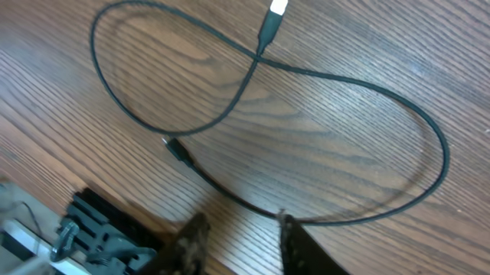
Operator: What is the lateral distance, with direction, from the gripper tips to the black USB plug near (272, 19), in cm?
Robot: Relative to the jaws, the side-to-side position of the black USB plug near (272, 19) is 2.5 cm to the right.
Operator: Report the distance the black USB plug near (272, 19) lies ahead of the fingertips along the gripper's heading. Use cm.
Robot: The forward offset of the black USB plug near (272, 19) from the gripper's fingertips along the gripper's axis is 17.8 cm.
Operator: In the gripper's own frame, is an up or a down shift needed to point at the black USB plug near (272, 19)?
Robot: To aim directly at the black USB plug near (272, 19), the end effector must shift, in its own frame, up.
